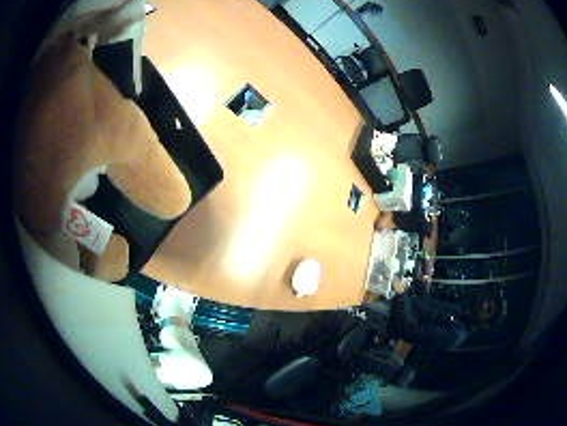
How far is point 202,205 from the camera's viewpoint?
1.606ft

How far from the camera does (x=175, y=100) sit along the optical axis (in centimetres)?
18.8

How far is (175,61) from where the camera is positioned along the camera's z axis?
1.168 ft

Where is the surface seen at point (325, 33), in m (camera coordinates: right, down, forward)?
(0.566, -2.661, 1.391)

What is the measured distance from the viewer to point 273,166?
2.028 ft

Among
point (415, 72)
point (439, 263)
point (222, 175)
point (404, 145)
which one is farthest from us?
point (439, 263)

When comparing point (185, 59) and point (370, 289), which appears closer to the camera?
point (185, 59)

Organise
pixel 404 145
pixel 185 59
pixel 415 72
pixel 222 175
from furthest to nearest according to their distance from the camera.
pixel 404 145
pixel 415 72
pixel 185 59
pixel 222 175

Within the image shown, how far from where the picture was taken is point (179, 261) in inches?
17.98

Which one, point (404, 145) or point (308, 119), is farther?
point (404, 145)

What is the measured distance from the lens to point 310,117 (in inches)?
28.03

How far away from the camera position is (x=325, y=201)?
779 mm

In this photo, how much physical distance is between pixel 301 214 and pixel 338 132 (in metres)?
0.547

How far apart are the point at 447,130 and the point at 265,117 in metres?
3.521

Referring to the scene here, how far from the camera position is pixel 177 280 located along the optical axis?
452 millimetres

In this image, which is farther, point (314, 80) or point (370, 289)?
point (370, 289)

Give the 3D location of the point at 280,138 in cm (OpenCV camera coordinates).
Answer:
(-1.9, -30.6, 62.6)

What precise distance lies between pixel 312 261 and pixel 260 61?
0.927m

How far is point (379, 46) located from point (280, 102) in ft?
6.733

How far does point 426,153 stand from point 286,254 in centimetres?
176.5

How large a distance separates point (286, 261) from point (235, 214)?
0.933ft

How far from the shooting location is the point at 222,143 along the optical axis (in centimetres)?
50.5

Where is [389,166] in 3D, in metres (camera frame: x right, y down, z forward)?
(0.767, -0.302, 0.976)
